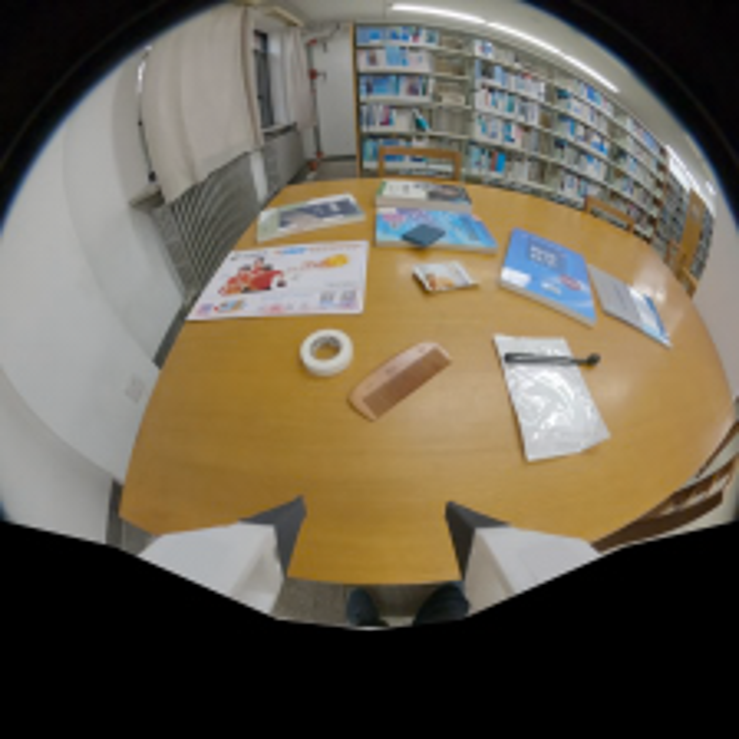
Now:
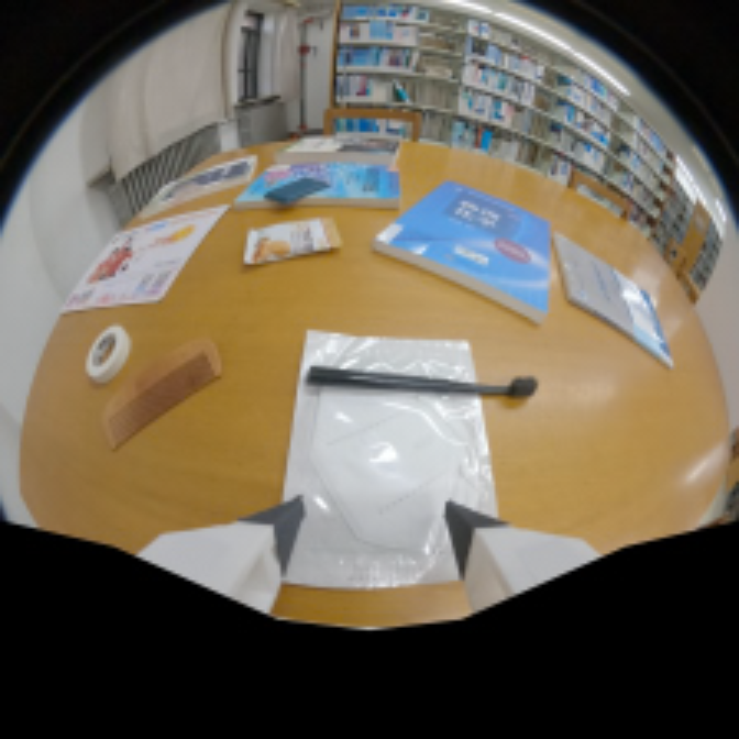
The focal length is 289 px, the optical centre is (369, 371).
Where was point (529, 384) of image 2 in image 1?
[596, 356]
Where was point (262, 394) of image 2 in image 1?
[482, 369]
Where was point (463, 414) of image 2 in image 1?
[573, 373]
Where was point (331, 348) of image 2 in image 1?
[508, 342]
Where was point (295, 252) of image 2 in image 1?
[456, 285]
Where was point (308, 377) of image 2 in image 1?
[505, 359]
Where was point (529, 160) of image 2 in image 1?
[539, 177]
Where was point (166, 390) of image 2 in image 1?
[416, 372]
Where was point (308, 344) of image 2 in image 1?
[497, 341]
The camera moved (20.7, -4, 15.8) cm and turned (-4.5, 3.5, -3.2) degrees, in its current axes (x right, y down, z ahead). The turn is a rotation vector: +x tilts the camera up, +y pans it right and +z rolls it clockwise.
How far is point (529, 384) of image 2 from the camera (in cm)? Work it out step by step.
In image 1: (596, 356)
Lens distortion: too large to triangulate
Estimated depth: about 20.3 cm
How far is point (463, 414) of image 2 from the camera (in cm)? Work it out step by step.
In image 1: (573, 373)
Lens distortion: too large to triangulate
Estimated depth: about 20.4 cm
